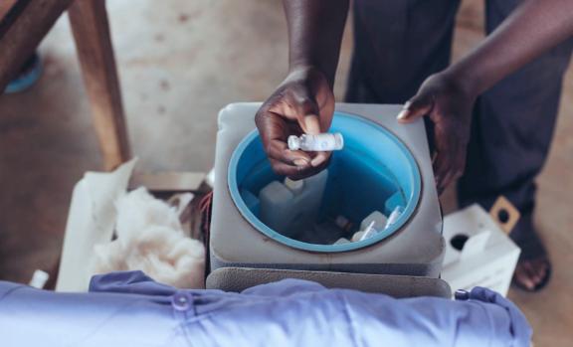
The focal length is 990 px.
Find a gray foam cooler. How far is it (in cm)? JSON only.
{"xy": [287, 255], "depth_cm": 98.6}
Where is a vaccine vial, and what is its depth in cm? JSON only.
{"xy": [316, 142], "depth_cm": 102.3}
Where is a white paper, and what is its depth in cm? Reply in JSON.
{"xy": [90, 224], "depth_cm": 130.3}
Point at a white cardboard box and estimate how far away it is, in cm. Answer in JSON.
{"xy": [477, 252], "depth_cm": 131.8}
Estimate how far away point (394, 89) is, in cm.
152.3
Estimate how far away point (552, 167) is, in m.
1.723
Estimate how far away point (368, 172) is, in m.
1.127
